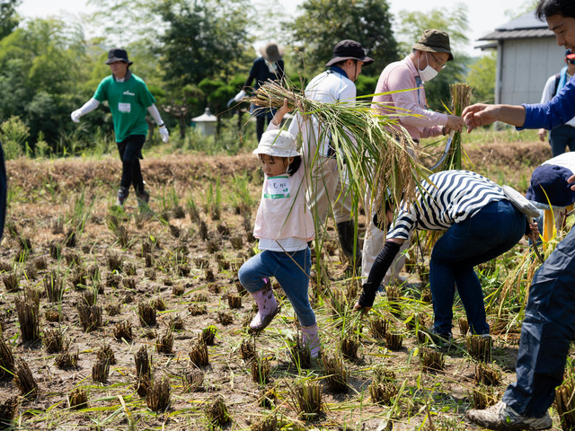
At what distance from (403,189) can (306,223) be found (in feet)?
1.73

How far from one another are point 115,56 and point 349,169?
4637 millimetres

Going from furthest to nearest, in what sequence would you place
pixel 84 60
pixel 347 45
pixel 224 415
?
pixel 84 60 > pixel 347 45 > pixel 224 415

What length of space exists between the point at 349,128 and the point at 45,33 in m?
22.8

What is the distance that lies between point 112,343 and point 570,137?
15.3 ft

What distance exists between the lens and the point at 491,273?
4.14 meters

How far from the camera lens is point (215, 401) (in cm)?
248

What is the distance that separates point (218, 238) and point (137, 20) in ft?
68.8

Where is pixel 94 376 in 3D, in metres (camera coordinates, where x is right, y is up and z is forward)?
(-0.96, -0.80, 2.85)

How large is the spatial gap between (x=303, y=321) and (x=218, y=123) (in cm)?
1161

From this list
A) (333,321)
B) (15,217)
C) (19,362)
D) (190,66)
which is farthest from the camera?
(190,66)

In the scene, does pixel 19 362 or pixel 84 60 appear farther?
pixel 84 60

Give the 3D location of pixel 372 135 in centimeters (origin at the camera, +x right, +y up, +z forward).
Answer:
(42, 39, 280)

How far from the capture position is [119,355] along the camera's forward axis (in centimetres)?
320

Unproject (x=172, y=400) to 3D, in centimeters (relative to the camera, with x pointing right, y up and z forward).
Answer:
(-54, -86, 267)

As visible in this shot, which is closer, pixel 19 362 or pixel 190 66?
pixel 19 362

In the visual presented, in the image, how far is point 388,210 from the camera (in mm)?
3254

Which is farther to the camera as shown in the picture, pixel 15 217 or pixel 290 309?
pixel 15 217

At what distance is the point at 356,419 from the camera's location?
249 cm

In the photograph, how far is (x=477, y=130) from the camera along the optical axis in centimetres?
1629

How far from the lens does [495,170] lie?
30.6 feet

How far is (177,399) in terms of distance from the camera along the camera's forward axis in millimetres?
2689

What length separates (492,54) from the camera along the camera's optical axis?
3382 cm
